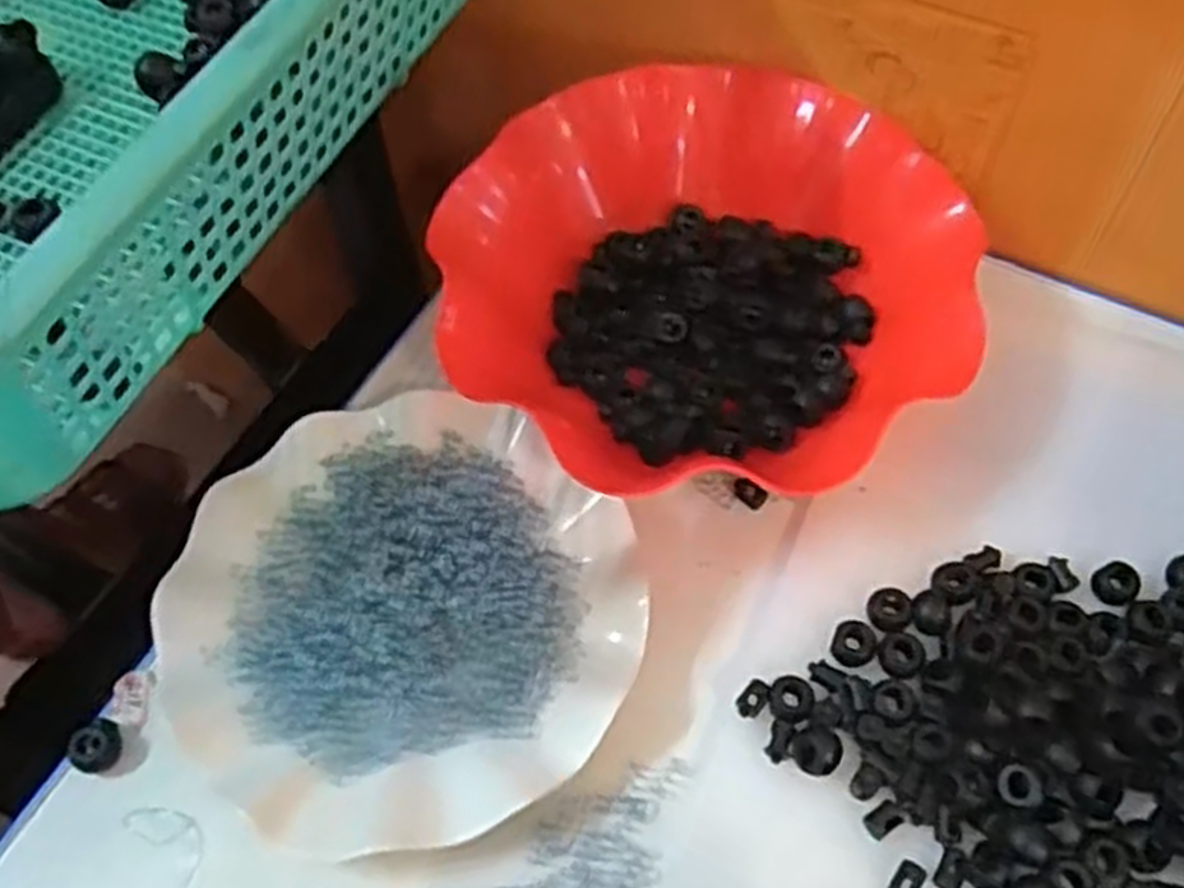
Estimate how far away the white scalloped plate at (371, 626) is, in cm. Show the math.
Edge pixels: (151, 626), (648, 626)
Physical size ≈ 19.2 cm
Apparent size = 648 - 151 = 497 px
Focal length ≈ 1060 px
Depth = focal length * physical size / apparent size = 1060 * 19.2 / 497 = 40.9 cm
